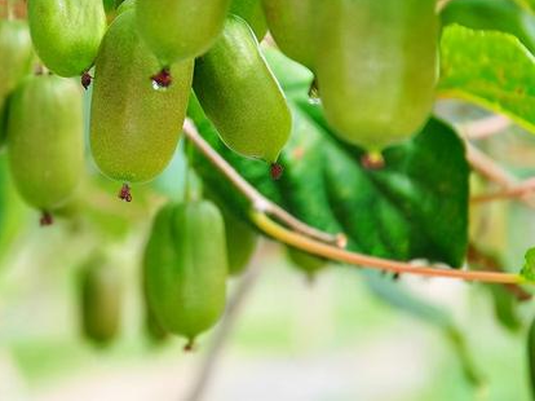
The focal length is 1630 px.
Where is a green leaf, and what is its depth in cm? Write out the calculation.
Location: (354, 190)
Edges: (199, 128), (465, 219)
Size in pixels = √((465 − 199)² + (219 − 128)²) = 281 px
Physical size ≈ 5.9 cm
Distance from the camera = focal length × physical size ÷ size in pixels = 1630 × 5.9 ÷ 281 = 34.2 cm
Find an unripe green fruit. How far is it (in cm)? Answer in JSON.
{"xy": [379, 44], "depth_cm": 21.8}
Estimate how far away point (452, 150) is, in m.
0.337
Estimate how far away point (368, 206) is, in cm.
34.2
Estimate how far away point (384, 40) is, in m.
0.218
